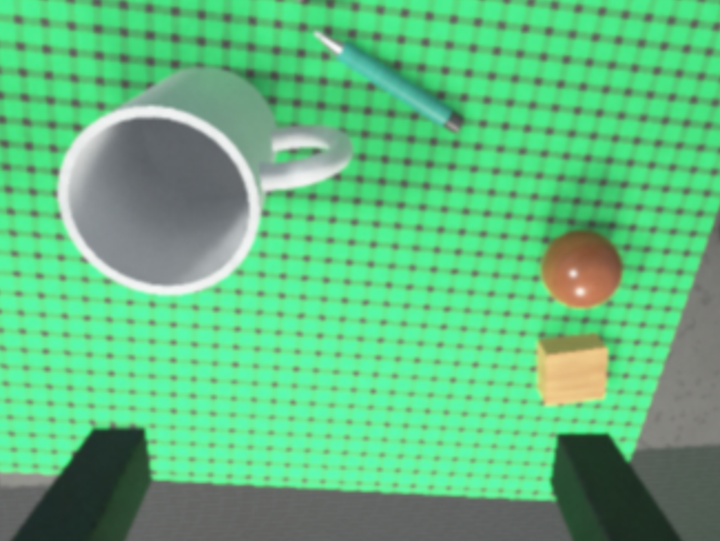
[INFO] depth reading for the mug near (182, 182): 33.7 cm
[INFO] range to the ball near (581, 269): 33.0 cm
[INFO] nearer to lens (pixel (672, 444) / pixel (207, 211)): pixel (207, 211)
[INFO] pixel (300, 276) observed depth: 36.7 cm
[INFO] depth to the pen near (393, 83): 31.6 cm
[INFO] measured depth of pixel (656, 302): 38.7 cm
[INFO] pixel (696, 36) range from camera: 32.5 cm
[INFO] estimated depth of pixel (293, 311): 37.5 cm
